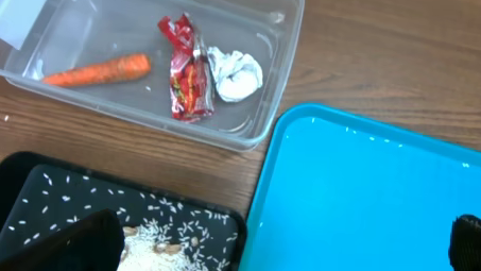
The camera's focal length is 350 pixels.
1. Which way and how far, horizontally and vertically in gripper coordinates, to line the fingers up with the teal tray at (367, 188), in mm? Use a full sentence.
The sideways and vertical offset from the gripper's axis to the teal tray at (367, 188) is 102 mm right and 213 mm down.
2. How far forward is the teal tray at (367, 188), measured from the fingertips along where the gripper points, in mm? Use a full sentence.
The fingertips would draw level with the teal tray at (367, 188) after a forward move of 274 mm.
